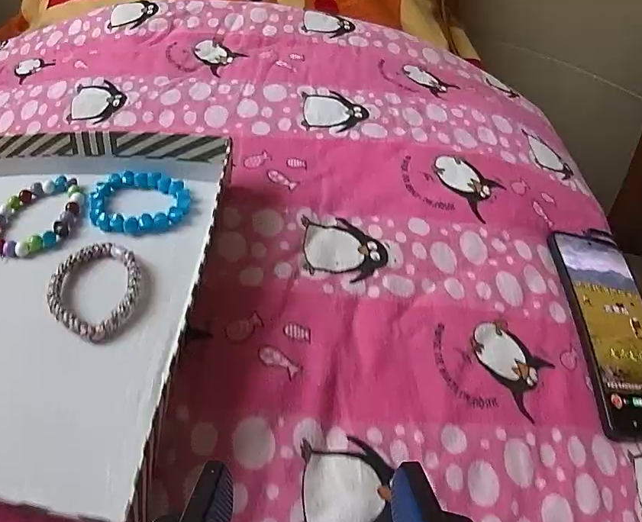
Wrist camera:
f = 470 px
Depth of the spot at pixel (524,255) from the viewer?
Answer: 30.1 centimeters
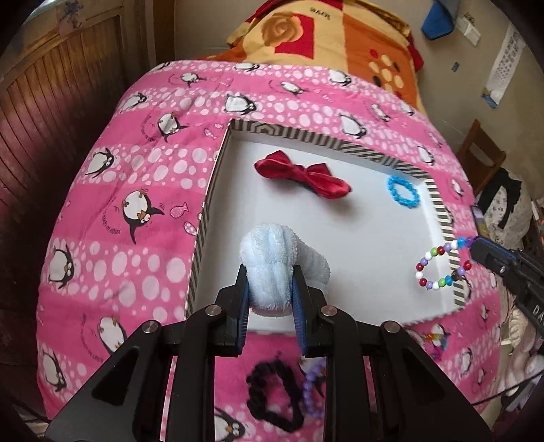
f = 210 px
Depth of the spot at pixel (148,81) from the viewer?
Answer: 28.4 centimeters
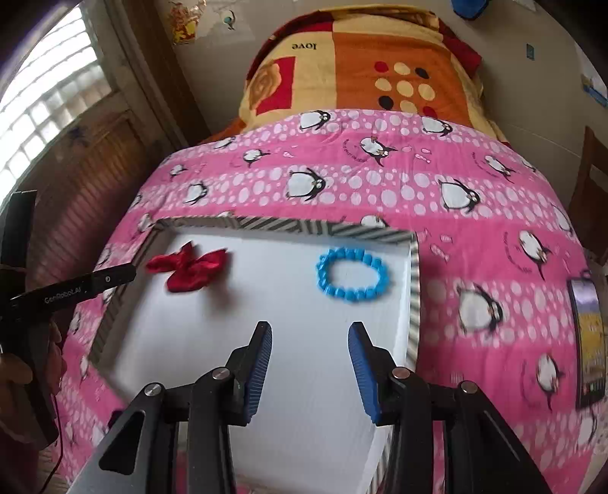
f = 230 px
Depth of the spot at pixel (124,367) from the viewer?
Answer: 20.5 centimeters
